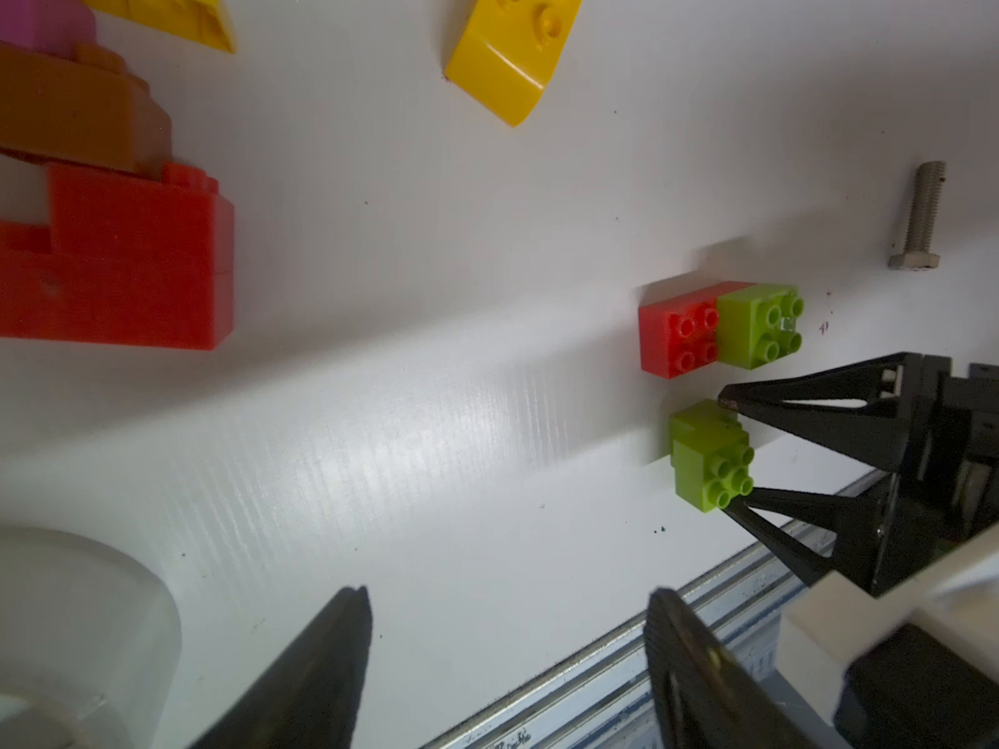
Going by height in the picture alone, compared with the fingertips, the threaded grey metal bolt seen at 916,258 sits higher.
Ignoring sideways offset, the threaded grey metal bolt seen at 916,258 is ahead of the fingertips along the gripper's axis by 0.215 m.
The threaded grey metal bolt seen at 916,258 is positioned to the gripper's right.
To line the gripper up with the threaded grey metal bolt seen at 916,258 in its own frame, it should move 0.268 m to the right and 0.028 m up.
